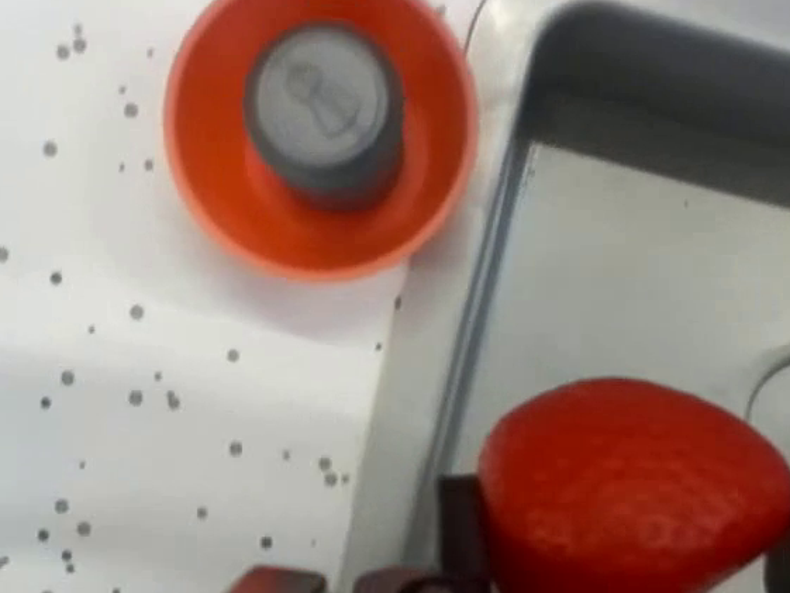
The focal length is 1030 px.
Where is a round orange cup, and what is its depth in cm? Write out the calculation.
Pixel: (295, 238)
Edge pixels: (176, 180), (458, 46)
Apparent span = √((458 - 176)² + (180 - 46)²) = 312 px
True span ≈ 6.0 cm
Depth = focal length · true span / apparent span = 1030 · 6.0 / 312 = 19.8 cm
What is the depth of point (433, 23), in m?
0.193
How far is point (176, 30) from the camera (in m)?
0.239
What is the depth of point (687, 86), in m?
0.264
